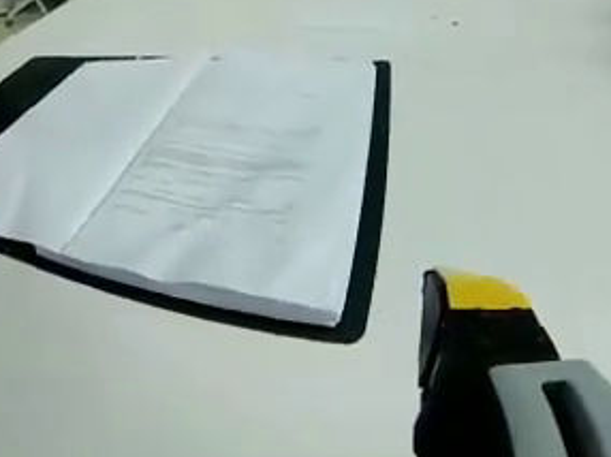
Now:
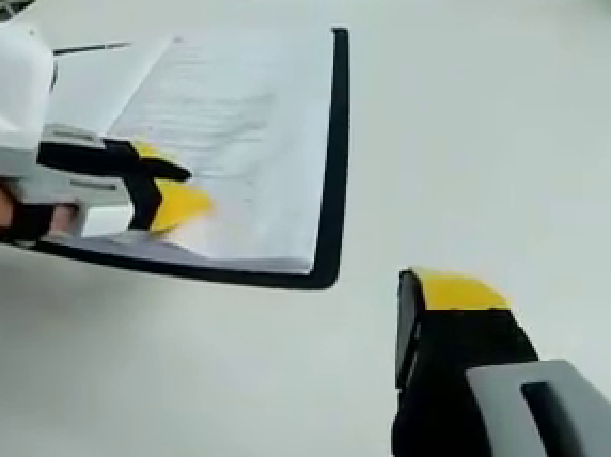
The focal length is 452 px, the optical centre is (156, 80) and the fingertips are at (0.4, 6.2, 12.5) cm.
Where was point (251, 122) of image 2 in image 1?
[288, 158]
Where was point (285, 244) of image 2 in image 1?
[315, 292]
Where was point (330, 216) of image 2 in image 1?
[362, 263]
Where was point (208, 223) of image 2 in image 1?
[236, 259]
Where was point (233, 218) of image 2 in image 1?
[264, 257]
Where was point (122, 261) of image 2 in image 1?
[144, 293]
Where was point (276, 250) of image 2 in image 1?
[305, 297]
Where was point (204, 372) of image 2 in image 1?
[220, 418]
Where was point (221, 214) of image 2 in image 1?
[251, 251]
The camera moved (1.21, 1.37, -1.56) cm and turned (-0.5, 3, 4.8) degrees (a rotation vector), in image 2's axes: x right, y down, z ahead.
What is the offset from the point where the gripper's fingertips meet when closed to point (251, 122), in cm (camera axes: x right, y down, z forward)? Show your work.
Same point in image 1: (288, 158)
Lens distortion: small
Corrected for the turn = (288, 158) rotated by (0.5, -3, -4.8) degrees = (268, 143)
Shift in y = 143 − 122 = 21 px
Pixels from centre = 143 − 80 = 63 px
Depth = (focal length × move down − pixels from centre × move ahead) ÷ shift = (452 × 1.37 − 63 × (-1.56)) ÷ 21 = (619.24 − (-98.28)) ÷ 21 = 717.52 ÷ 21 = 34.2 cm
Right of the camera = (x − centre x) × depth ÷ focal length = (251 − 156) × 34.2 ÷ 452 = 7.2 cm
Down from the camera = (y − centre y) × depth ÷ focal length = (122 − 80) × 34.2 ÷ 452 = 3.2 cm
Offset = (right, down, depth) − fingertips = (7.2, 3.2, 34.2) − (0.4, 6.2, 12.5) = (6.8, -3.0, 21.7) cm
Between the fingers? no
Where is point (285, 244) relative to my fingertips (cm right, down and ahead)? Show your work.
Same point in image 1: (315, 292)
Lens distortion: too large to triangulate
Depth by eye ≈ 23.9 cm
Right of the camera ≈ 7.3 cm
Down from the camera ≈ 9.4 cm
Offset = (right, down, depth) − fingertips = (7.3, 9.4, 23.9) − (0.4, 6.2, 12.5) = (6.9, 3.2, 11.4) cm
Between the fingers? no
